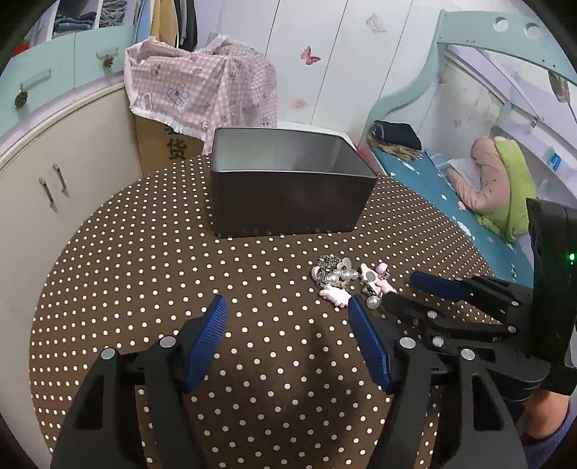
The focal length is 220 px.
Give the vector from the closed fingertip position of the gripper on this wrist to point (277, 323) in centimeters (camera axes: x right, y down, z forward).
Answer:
(-0.8, 2.3, 2.2)

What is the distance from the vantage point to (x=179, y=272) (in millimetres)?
164

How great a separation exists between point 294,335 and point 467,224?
124.1cm

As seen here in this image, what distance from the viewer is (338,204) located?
197 millimetres

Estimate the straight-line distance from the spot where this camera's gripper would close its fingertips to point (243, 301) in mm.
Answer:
45

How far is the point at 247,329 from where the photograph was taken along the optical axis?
0.145 metres

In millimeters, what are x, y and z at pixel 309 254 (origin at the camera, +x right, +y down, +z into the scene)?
(18, 11, 201)

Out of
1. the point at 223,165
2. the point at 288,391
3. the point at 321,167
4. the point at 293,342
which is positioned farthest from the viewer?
the point at 321,167

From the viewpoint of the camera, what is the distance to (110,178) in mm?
674

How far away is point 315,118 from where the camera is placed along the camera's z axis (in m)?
1.399

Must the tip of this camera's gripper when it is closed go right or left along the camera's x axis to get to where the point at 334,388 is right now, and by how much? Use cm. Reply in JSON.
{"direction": "right", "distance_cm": 3.1}

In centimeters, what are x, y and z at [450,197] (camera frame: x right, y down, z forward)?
(98.4, -27.2, 108.0)

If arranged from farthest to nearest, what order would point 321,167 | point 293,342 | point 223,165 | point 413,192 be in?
point 413,192 → point 321,167 → point 223,165 → point 293,342

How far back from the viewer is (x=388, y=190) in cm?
31.8

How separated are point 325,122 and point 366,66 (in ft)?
1.738

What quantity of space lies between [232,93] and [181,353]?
2.824 ft

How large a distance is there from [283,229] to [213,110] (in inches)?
26.28

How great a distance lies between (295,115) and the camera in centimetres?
138.4

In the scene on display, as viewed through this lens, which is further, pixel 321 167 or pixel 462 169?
pixel 462 169

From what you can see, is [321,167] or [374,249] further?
[321,167]

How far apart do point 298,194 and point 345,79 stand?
1482 mm

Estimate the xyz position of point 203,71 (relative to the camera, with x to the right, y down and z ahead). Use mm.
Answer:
(-297, -585, 561)

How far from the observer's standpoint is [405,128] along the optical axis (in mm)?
1205

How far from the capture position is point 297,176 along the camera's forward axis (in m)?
0.164

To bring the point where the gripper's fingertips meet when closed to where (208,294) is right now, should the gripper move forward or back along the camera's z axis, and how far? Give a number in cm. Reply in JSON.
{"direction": "forward", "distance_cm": 2.6}

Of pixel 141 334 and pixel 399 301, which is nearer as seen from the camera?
pixel 141 334

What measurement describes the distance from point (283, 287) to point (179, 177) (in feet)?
0.628
